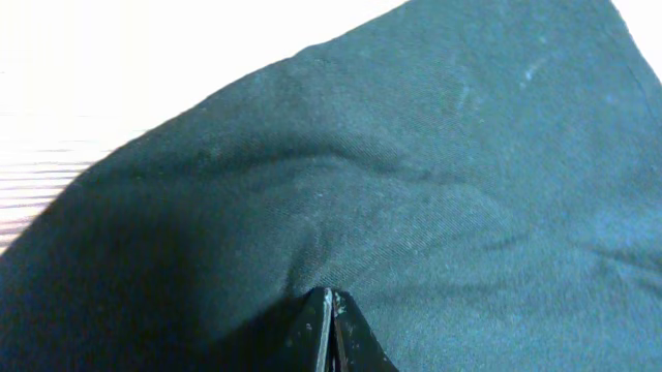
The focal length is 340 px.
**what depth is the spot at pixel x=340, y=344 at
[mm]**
Depth: 65 mm.

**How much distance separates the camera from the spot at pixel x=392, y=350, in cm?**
About 10.5 cm.

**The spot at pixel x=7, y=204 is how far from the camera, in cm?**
It's 8.3 cm away.

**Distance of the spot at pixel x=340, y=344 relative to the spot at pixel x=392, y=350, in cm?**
Roughly 4.9 cm.

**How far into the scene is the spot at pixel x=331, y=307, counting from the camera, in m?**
0.084 m, roughly.

